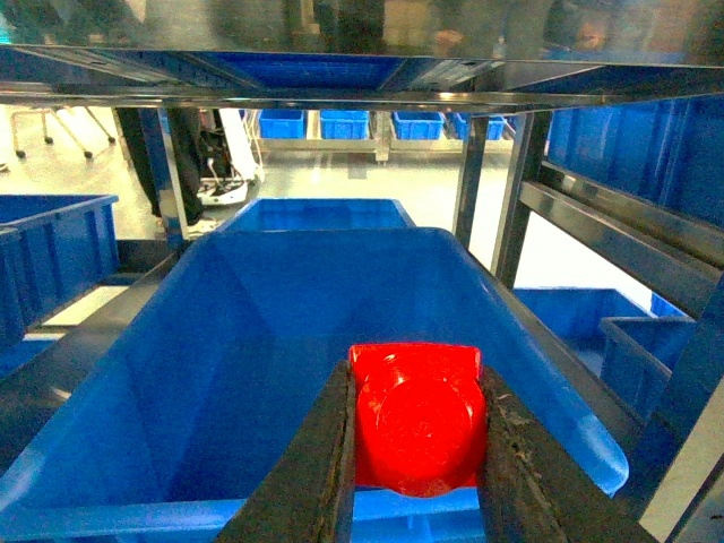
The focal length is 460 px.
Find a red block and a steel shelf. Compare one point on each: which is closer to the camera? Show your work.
Red block: at (417, 422), depth ≈ 8.3 cm
Steel shelf: at (520, 201), depth ≈ 99.7 cm
Compare the depths: 8.3 < 99.7
Closer: red block
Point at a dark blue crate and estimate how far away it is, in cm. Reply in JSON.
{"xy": [227, 341], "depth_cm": 62.2}
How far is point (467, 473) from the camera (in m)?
0.084
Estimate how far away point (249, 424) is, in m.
0.504
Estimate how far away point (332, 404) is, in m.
0.079
